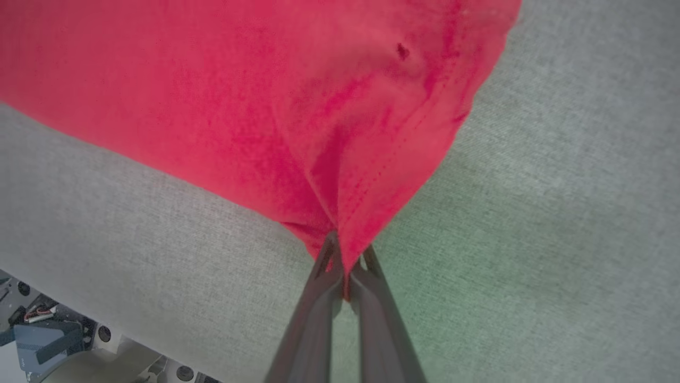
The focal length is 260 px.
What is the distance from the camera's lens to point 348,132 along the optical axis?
99 millimetres

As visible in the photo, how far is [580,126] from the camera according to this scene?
10.1 cm

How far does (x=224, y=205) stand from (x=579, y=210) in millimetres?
154

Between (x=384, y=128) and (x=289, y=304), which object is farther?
(x=289, y=304)

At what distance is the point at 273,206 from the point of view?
109 mm

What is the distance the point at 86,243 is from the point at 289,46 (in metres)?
0.152

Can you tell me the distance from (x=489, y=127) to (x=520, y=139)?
0.044 ft

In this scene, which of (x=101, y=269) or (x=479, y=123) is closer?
(x=479, y=123)

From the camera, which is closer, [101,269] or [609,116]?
[609,116]

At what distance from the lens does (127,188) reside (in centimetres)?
12.7

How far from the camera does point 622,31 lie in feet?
0.313

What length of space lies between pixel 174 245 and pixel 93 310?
3.05 inches

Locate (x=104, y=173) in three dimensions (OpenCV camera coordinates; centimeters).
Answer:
(-11.7, -0.9, 12.7)

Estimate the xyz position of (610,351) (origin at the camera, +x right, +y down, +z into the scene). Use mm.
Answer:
(123, 73, 111)

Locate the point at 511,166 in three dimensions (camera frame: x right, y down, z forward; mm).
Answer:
(70, -10, 105)

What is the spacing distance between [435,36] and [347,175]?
0.059m

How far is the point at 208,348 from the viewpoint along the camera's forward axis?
0.141m

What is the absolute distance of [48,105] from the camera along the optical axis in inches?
4.51

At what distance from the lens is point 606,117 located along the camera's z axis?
100mm

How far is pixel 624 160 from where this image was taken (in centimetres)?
10.1

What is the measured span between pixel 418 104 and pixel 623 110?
0.085 meters
